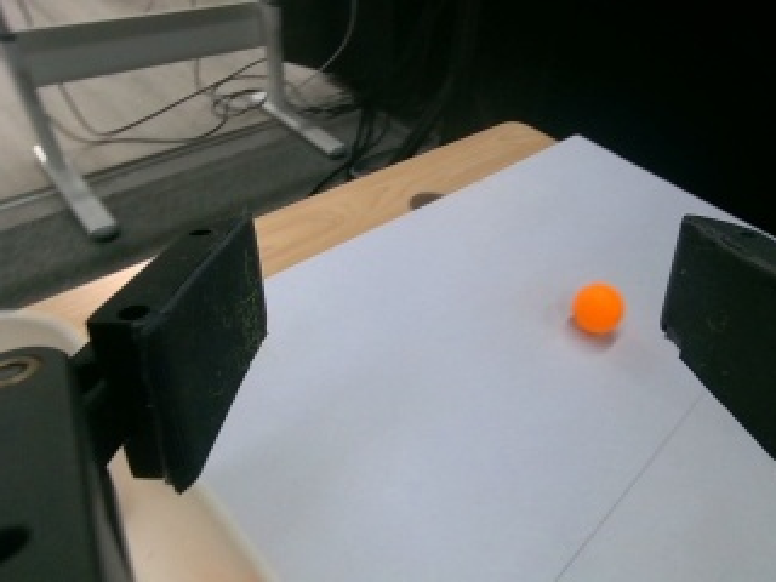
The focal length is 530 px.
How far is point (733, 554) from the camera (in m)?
0.31
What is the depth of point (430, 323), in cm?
41.5
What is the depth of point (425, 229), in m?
0.50
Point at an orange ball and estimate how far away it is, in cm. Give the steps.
Location: (597, 306)
Edge pixels: (573, 307), (624, 307)
Apparent size = 624 - 573 = 51 px
True size ≈ 3.9 cm
Depth = focal length × true size / apparent size = 530 × 3.9 / 51 = 40.5 cm
